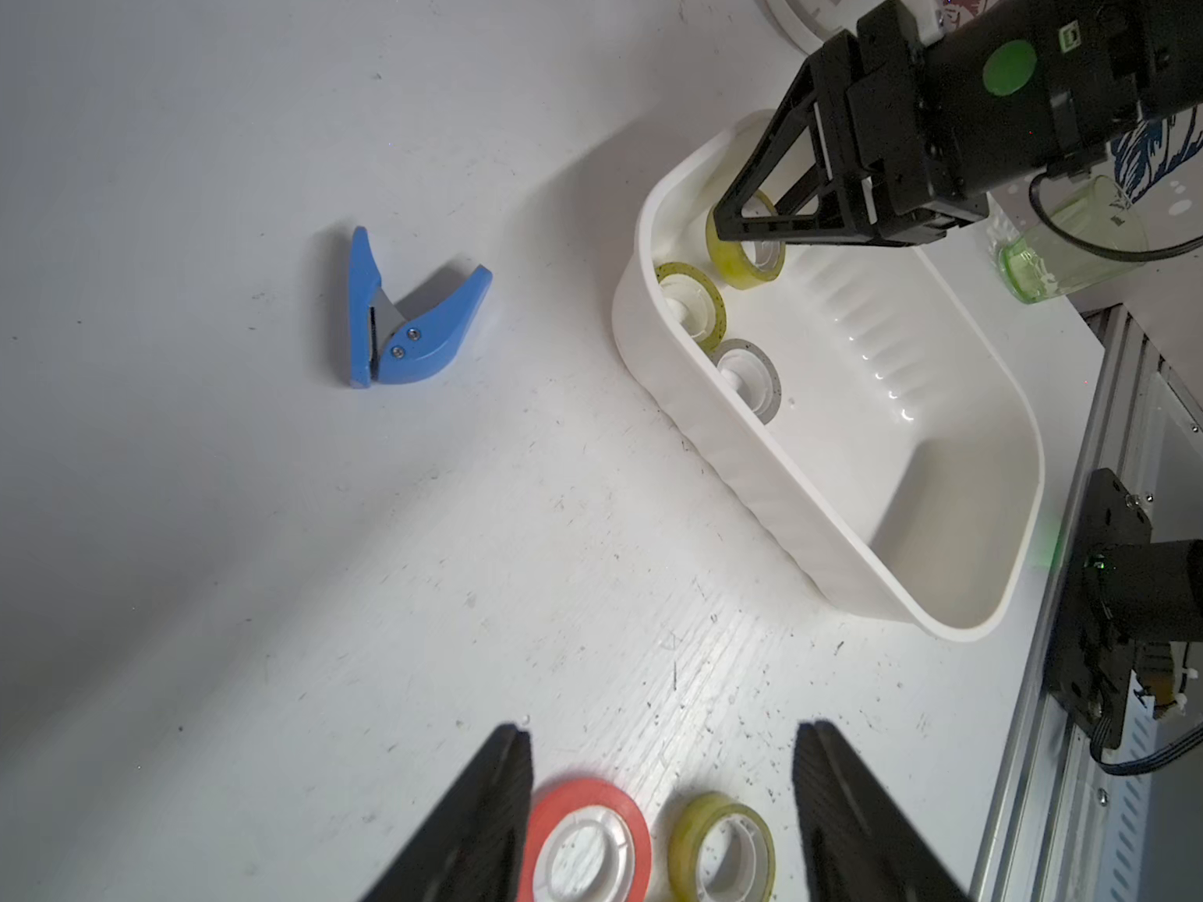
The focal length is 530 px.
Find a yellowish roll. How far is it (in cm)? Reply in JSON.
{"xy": [720, 862], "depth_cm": 23.1}
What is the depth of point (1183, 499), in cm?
50.5
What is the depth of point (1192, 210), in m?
0.480
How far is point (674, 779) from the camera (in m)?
0.229
